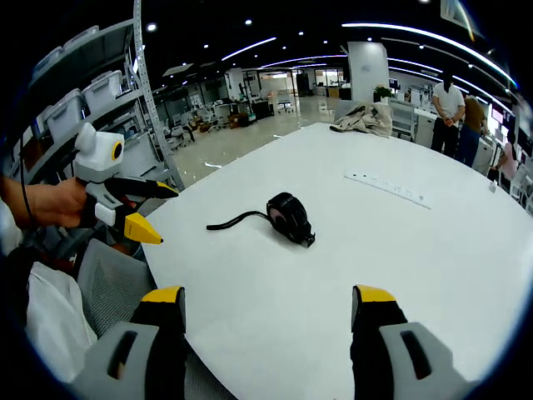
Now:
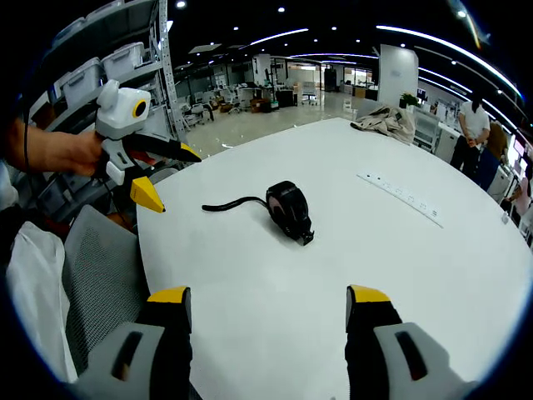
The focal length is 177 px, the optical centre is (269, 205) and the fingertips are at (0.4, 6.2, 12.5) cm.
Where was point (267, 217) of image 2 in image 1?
[269, 227]
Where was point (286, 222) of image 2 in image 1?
[288, 229]
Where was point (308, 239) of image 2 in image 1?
[310, 241]
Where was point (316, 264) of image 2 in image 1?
[321, 264]
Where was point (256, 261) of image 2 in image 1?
[267, 268]
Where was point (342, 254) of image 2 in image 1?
[343, 250]
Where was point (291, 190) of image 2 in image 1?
[289, 200]
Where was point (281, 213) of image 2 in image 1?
[283, 222]
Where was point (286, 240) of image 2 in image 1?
[291, 245]
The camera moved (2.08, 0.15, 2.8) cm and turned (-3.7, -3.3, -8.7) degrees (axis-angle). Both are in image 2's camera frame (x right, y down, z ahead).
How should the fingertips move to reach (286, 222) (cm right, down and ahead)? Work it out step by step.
Match in image 1: (288, 229)
Lens distortion: small
Corrected for the turn = (288, 229) rotated by (3.7, 3.3, 8.7) degrees = (295, 221)
Disparity in x = 295 - 286 = 9 px, too small to triangulate
Estimated depth ≈ 30.0 cm
Right of the camera = (x - centre x) * depth / focal length = (286 - 269) * 30.0 / 177 = 2.9 cm
Down from the camera = (y - centre y) * depth / focal length = (222 - 205) * 30.0 / 177 = 2.9 cm
Offset = (right, down, depth) - fingertips = (2.9, 2.9, 30.0) - (0.4, 6.2, 12.5) = (2.5, -3.3, 17.5) cm
Is that point where the fingertips would close? no
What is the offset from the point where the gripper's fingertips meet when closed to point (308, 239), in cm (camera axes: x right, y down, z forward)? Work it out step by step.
Match in image 1: (310, 241)
Lens distortion: small
Corrected for the turn = (310, 241) rotated by (3.7, 3.3, 8.7) degrees = (315, 236)
Disparity in x = 315 - 308 = 7 px, too small to triangulate
Estimated depth ≈ 30.1 cm
Right of the camera = (x - centre x) * depth / focal length = (308 - 269) * 30.1 / 177 = 6.6 cm
Down from the camera = (y - centre y) * depth / focal length = (239 - 205) * 30.1 / 177 = 5.8 cm
Offset = (right, down, depth) - fingertips = (6.6, 5.8, 30.1) - (0.4, 6.2, 12.5) = (6.2, -0.4, 17.6) cm
Is that point where the fingertips would close? no
